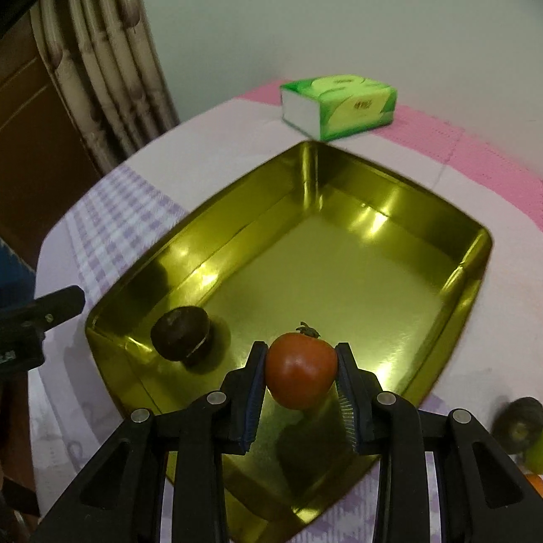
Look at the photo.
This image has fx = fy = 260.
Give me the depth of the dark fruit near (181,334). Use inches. 5.5 in
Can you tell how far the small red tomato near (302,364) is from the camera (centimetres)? 9.9 cm
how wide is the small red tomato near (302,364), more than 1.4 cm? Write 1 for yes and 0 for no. 1
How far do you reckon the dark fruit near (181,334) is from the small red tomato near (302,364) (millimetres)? 82 mm
